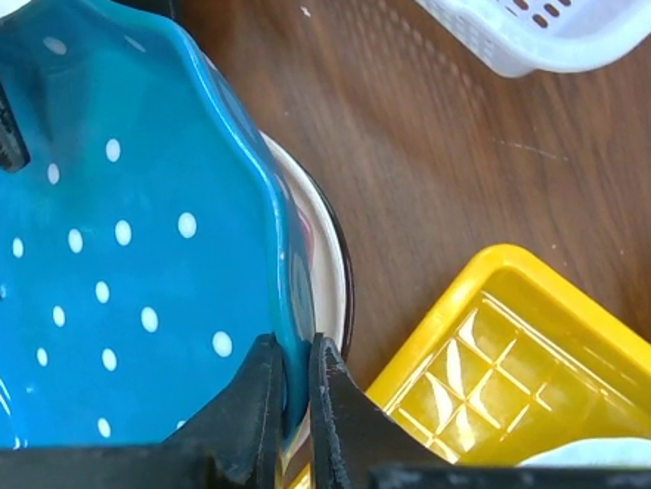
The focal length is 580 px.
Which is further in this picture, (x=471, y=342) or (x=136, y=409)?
(x=471, y=342)

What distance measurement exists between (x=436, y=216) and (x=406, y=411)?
0.372 feet

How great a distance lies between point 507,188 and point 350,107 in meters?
0.105

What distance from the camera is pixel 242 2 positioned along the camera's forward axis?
374 millimetres

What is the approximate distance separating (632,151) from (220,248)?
0.281 m

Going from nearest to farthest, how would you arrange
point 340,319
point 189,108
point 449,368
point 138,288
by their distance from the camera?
point 189,108, point 138,288, point 340,319, point 449,368

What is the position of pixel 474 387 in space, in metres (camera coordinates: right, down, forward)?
(0.083, 0.080, 0.324)

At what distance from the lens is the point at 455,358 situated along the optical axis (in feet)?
1.072

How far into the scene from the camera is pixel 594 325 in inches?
10.57

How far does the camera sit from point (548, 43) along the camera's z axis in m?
0.248

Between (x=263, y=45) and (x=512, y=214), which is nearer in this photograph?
(x=512, y=214)

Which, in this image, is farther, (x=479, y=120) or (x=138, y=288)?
(x=479, y=120)

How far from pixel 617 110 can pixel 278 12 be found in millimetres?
212

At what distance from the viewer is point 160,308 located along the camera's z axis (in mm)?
181

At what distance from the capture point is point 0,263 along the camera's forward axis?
0.234 m

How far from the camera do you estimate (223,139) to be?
0.500 feet

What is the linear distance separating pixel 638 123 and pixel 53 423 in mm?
344

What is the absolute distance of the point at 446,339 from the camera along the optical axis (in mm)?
328

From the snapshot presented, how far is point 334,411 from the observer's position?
0.092 m

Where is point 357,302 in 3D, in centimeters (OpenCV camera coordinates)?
(1.9, 3.4, 33.9)

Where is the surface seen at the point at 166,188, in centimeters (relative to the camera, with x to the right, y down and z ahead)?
(-4.8, -1.7, 17.4)

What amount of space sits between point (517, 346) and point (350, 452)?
10.80 inches

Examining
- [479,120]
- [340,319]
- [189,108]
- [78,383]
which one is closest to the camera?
[189,108]
